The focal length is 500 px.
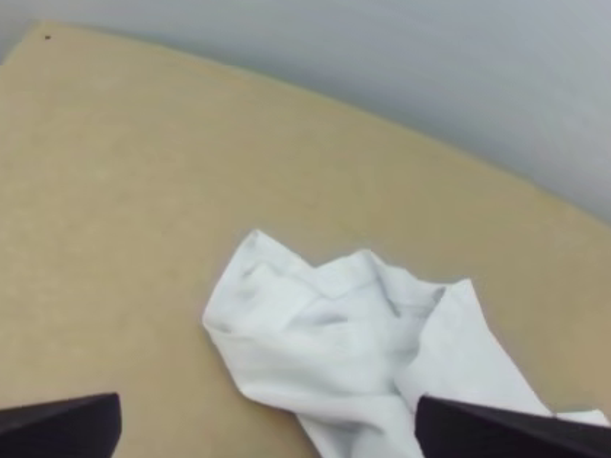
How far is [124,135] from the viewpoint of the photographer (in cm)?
40.0

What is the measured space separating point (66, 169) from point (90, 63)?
0.137m

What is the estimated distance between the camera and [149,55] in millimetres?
464

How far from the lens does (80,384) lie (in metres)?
0.282

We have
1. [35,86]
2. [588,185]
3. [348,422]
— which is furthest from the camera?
[588,185]

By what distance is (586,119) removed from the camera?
1.625 ft

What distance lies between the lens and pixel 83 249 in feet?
1.093

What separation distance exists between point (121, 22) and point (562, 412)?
0.564 meters

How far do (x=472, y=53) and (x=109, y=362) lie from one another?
1.394 ft

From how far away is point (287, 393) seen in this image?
0.979 ft

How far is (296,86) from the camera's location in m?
0.515

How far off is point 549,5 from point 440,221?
23.9 cm

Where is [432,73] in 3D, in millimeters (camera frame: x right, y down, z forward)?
(131, -160, 486)

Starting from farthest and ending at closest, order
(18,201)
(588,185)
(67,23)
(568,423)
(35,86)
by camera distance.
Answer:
(588,185) → (67,23) → (35,86) → (18,201) → (568,423)

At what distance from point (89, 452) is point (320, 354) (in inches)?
9.31

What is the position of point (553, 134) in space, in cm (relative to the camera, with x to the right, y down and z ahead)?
(28.4, -11.3, 52.0)

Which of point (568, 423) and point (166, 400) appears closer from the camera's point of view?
point (568, 423)

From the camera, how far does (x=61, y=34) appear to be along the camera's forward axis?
1.484 feet

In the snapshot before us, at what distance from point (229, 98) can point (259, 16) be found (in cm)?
8.8

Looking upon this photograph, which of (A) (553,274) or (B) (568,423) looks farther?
(A) (553,274)

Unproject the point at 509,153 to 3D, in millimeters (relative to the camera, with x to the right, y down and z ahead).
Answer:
(238, -92, 549)

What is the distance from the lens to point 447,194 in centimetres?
47.7

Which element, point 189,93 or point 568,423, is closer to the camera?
point 568,423
